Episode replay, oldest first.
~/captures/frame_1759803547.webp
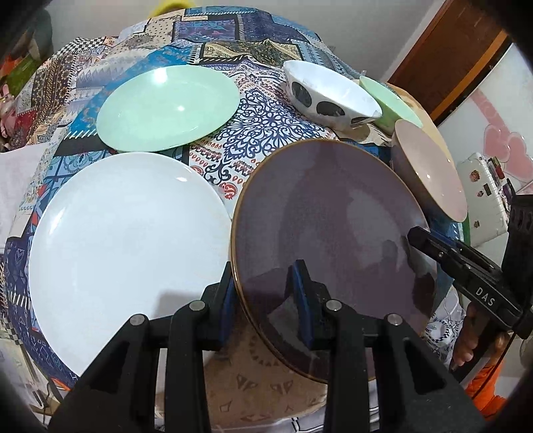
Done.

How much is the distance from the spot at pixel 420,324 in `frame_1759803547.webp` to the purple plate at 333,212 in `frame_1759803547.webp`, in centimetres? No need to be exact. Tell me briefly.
About 13 centimeters apart.
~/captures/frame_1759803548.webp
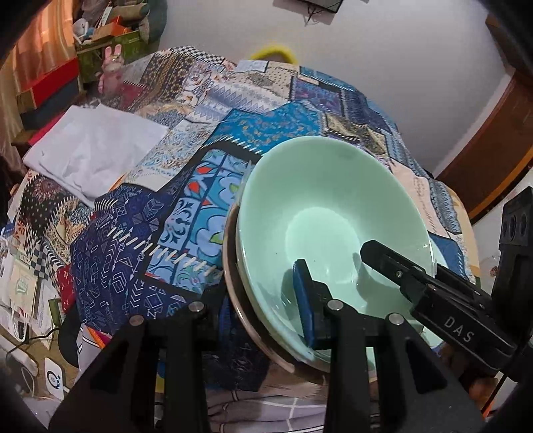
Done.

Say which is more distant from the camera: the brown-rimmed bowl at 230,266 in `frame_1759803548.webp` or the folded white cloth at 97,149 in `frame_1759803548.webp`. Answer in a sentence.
That's the folded white cloth.
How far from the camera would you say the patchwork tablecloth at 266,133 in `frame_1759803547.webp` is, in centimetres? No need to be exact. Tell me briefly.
About 19 centimeters from the camera.
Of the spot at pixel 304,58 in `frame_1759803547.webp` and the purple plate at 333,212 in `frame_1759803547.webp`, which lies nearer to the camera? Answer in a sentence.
I'd say the purple plate at 333,212 in `frame_1759803547.webp`.
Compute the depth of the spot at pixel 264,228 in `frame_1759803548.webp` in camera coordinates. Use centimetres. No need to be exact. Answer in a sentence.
I'd estimate 11 centimeters.
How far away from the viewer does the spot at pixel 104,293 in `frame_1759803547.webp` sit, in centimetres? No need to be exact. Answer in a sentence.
It's roughly 11 centimeters from the lens.
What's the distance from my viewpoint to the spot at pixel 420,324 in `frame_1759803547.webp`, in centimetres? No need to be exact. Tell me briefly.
12 centimeters from the camera.
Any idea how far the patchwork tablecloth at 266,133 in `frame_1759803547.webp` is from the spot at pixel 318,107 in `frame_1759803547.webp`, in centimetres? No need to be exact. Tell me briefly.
About 7 centimeters.
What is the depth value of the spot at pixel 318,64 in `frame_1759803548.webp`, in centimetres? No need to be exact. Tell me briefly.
Depth: 115 centimeters.
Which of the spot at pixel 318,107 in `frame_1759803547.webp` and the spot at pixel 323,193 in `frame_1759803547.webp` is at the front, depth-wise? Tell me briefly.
The spot at pixel 323,193 in `frame_1759803547.webp`.
